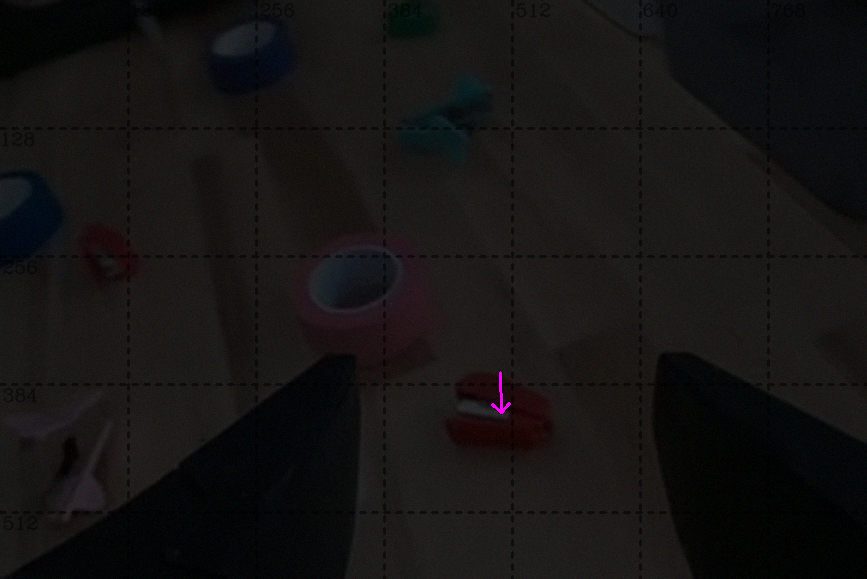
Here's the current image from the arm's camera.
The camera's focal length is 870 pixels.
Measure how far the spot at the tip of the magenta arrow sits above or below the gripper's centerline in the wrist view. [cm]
Down: 12.0 centimetres.
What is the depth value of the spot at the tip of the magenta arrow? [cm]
32.6 centimetres.
